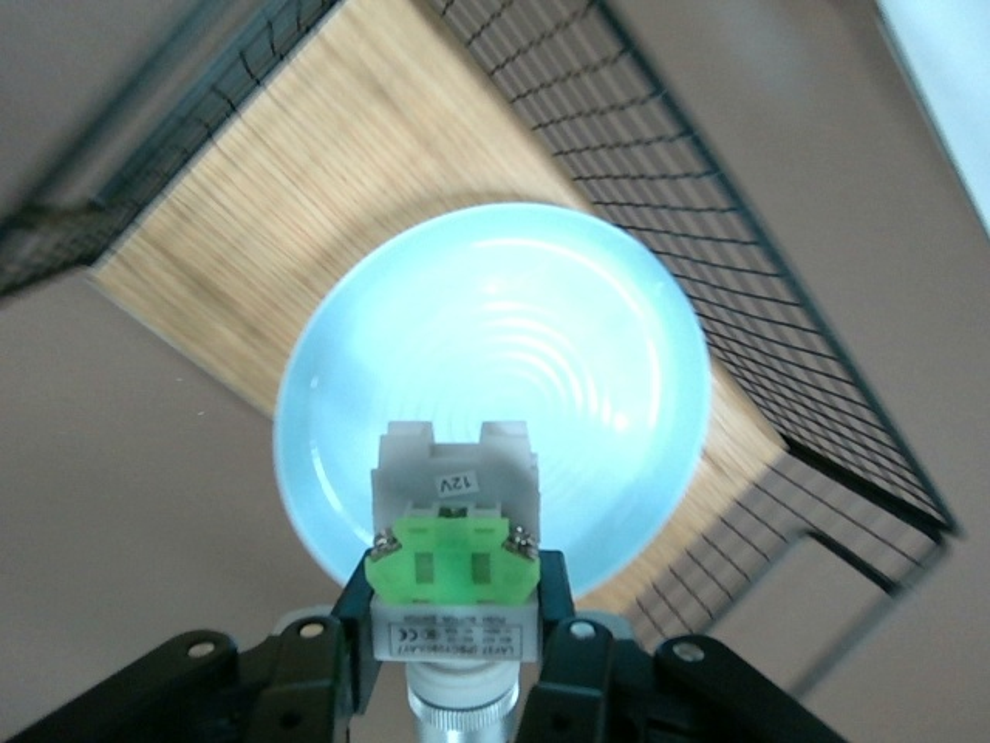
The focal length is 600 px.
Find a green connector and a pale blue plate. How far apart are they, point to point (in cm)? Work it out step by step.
Green connector: at (449, 561), depth: about 13.0 cm
Pale blue plate: at (531, 313), depth: about 24.5 cm
Difference in the image plane: about 7.0 cm
Depth difference = 24.5 - 13.0 = 11.5 cm
Total distance = sqrt(difference in the image plane^2 + depth difference^2) = sqrt(7.0^2 + 11.5^2) = 13.5 cm
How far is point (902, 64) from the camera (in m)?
0.44
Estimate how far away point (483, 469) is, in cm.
13.6
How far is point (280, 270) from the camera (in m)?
0.24
